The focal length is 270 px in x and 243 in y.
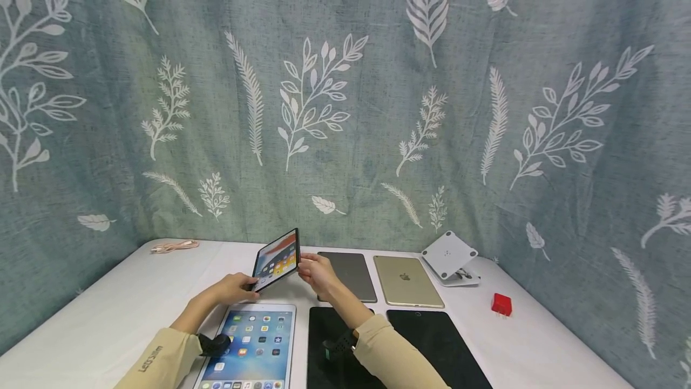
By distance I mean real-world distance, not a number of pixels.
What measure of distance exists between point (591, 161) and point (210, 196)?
869 millimetres

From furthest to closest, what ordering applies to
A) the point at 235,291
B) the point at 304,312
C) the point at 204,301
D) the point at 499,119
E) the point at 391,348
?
1. the point at 499,119
2. the point at 304,312
3. the point at 235,291
4. the point at 204,301
5. the point at 391,348

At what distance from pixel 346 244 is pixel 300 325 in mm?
327

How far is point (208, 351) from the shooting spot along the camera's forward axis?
1.312ft

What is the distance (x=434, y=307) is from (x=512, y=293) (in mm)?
237

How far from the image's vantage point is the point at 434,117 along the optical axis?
2.238 feet

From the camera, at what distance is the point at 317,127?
654 millimetres

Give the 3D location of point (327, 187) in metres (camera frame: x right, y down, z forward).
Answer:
(-0.027, -0.019, 0.723)

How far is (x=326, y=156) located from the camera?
686 mm

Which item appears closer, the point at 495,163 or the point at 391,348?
the point at 391,348

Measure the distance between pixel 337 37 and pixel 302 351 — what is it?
0.69m

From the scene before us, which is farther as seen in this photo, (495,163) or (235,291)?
(495,163)

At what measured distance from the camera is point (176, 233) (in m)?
0.75

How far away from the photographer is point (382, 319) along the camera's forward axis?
15.81 inches

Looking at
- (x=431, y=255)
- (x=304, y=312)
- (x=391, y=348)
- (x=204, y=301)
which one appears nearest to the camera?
(x=391, y=348)

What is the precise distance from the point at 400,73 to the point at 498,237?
0.58 metres

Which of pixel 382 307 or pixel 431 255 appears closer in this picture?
pixel 382 307

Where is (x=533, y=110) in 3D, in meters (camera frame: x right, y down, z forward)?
(0.467, -0.220, 0.636)

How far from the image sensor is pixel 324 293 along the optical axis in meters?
0.48

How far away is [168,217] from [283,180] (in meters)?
0.34

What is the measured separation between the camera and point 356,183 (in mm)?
723

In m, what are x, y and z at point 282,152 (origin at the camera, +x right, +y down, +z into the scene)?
(-0.134, -0.112, 0.654)

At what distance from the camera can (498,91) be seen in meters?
0.64
